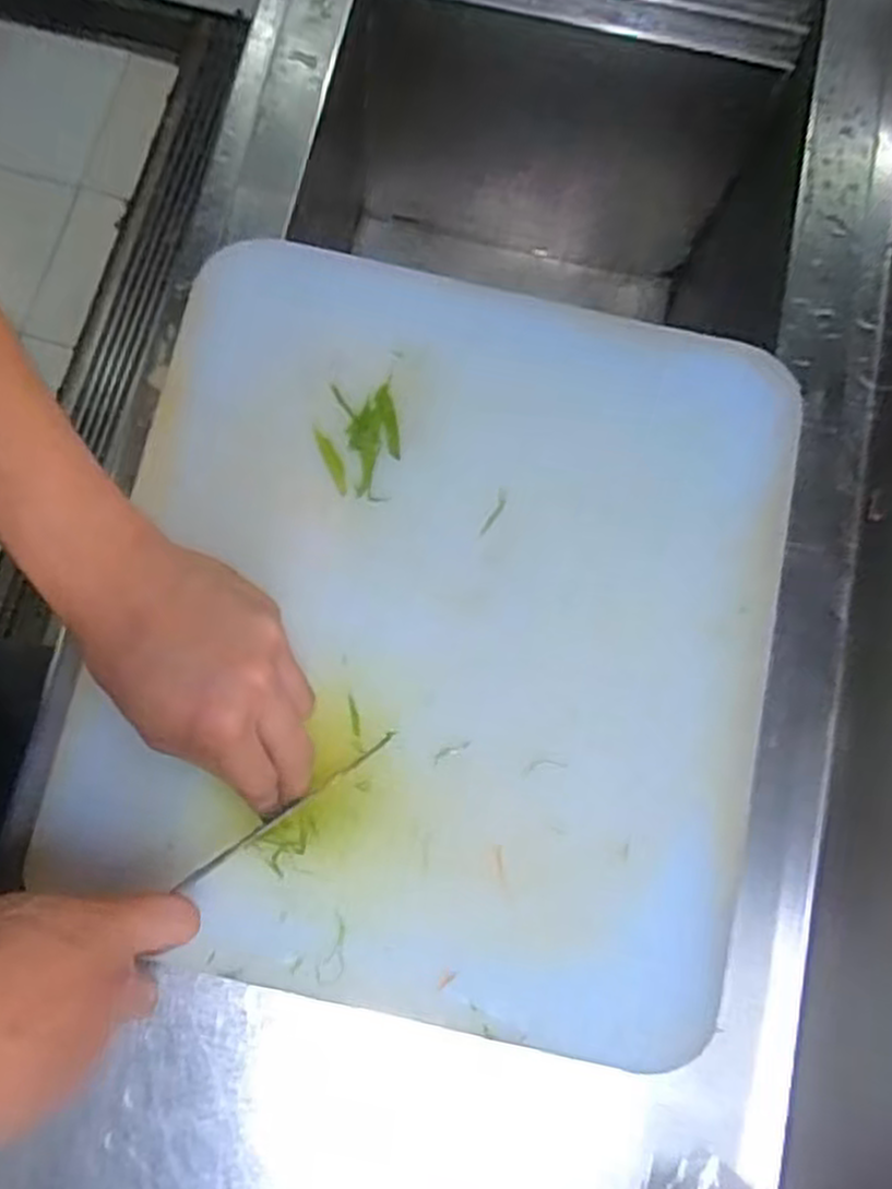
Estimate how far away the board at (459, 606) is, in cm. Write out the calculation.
Endpoints: (517, 294), (348, 1007)
True size ~ 38.6 cm
Size in the image = sqrt((517 - 348)**2 + (1007 - 294)**2) = 733 px
Focal length ~ 860 px
Distance from the camera = focal length * true size / size in the image = 860 * 38.6 / 733 = 45.3 cm
